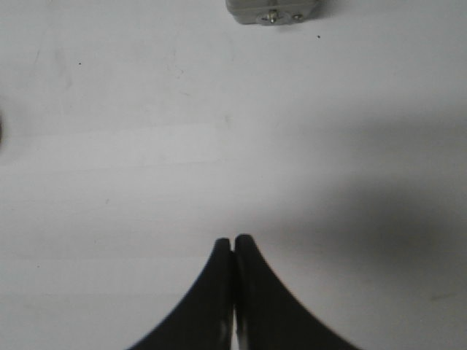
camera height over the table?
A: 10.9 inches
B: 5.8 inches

A

